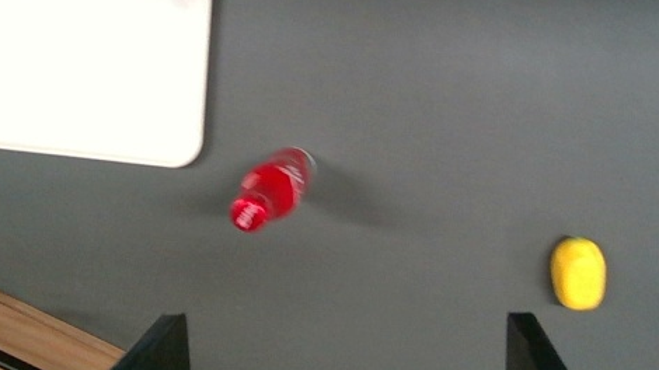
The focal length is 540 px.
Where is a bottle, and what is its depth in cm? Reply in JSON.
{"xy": [274, 187], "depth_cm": 46.2}
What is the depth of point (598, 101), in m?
0.586
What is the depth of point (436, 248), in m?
0.610
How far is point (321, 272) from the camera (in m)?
0.615
